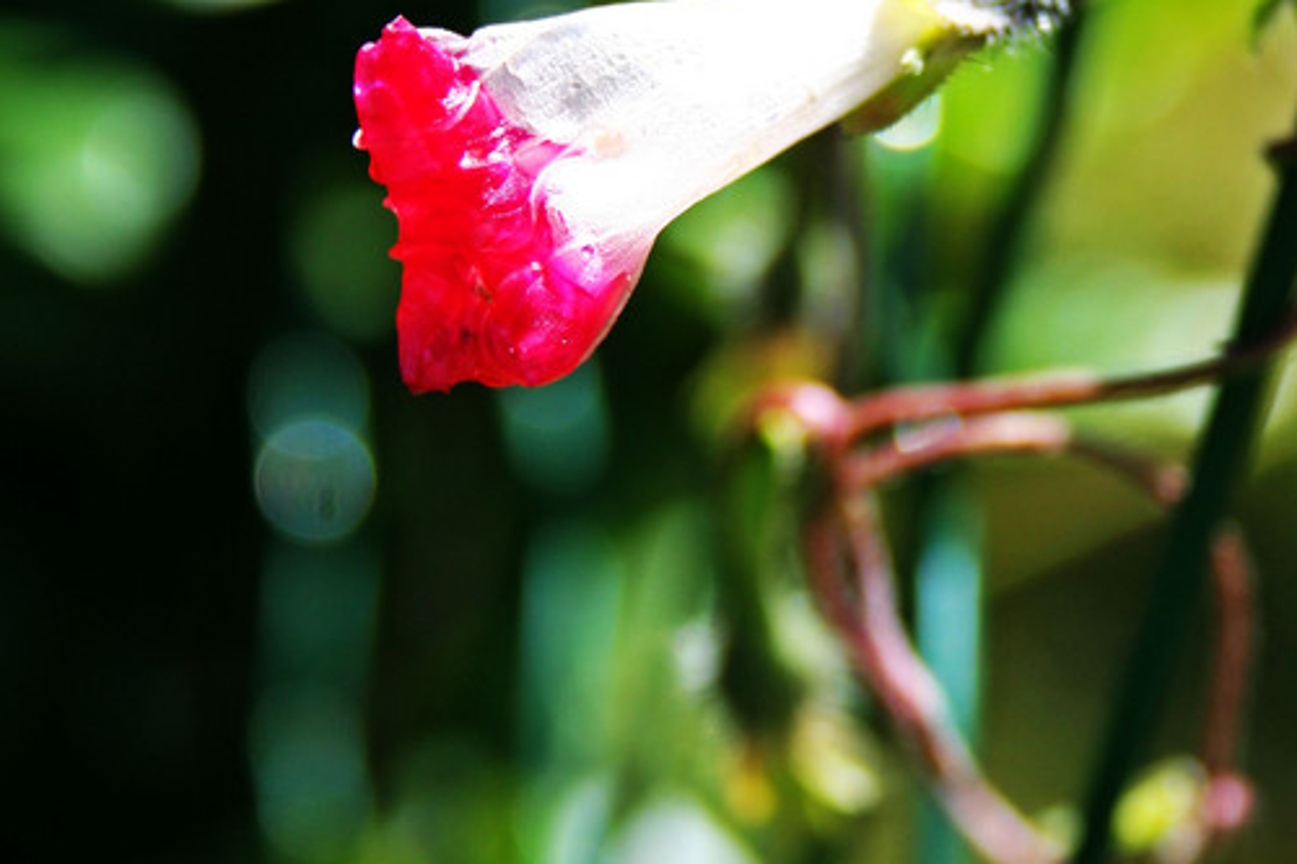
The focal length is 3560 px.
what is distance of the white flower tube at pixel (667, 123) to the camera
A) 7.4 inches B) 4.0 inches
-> A
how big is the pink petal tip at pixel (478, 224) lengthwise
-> 0.8 inches
